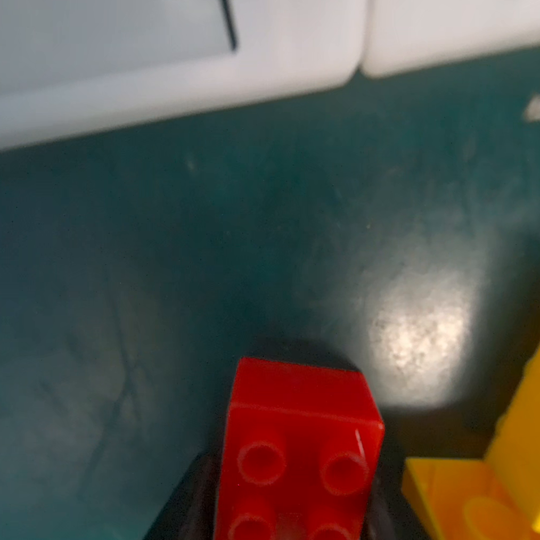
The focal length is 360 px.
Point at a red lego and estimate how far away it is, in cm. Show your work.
Position in the image: (303, 436)
Opposite edges: (223, 451), (374, 469)
Apparent size = √((374 - 223)² + (469 - 451)²) = 152 px
Real size ≈ 3.2 cm
Distance from the camera = focal length × real size / apparent size = 360 × 3.2 / 152 = 7.6 cm
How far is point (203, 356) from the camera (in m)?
0.09
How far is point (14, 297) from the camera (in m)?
0.09
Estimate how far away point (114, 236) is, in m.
0.08
